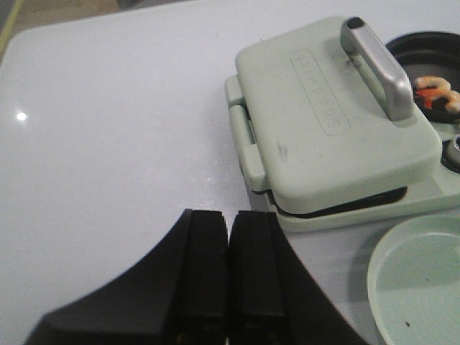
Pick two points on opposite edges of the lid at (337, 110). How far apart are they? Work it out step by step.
Real size ≈ 16.3 cm
Opposite edges: (253, 135), (411, 89)
Apparent size = sqrt((411 - 253)^2 + (135 - 89)^2) = 165 px
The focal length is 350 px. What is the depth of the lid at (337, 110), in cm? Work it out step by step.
Distance from the camera = focal length * real size / apparent size = 350 * 16.3 / 165 = 34.6 cm
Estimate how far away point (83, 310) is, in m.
0.064
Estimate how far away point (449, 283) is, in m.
0.360
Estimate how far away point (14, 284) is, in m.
0.410
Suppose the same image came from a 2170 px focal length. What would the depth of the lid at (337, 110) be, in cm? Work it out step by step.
Distance from the camera = focal length * real size / apparent size = 2170 * 16.3 / 165 = 214.4 cm
